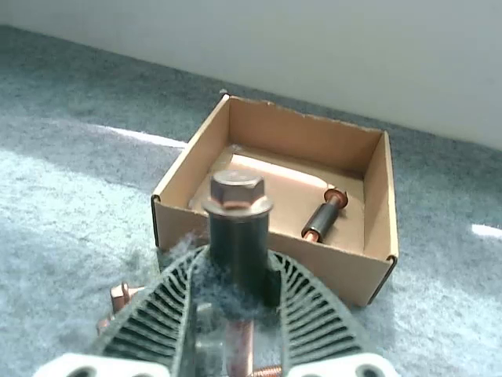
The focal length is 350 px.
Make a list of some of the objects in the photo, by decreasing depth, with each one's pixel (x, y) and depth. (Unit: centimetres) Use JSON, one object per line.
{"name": "brown cardboard box", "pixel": [297, 155], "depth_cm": 35.1}
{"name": "copper bolt", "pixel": [121, 295], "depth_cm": 20.3}

